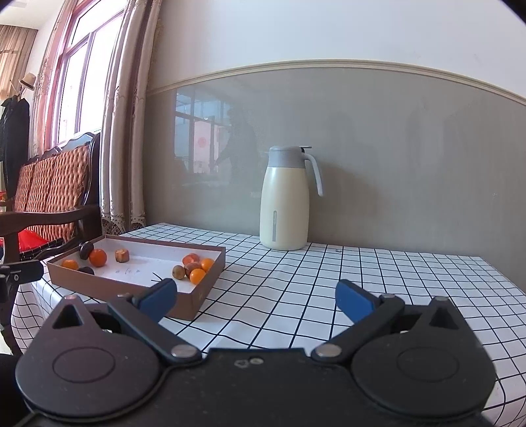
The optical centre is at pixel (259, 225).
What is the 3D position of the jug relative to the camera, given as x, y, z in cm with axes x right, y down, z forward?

(6.9, -2.1, 63.1)

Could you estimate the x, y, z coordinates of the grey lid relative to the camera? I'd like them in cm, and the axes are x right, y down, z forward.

(8.8, -17.3, 61.4)

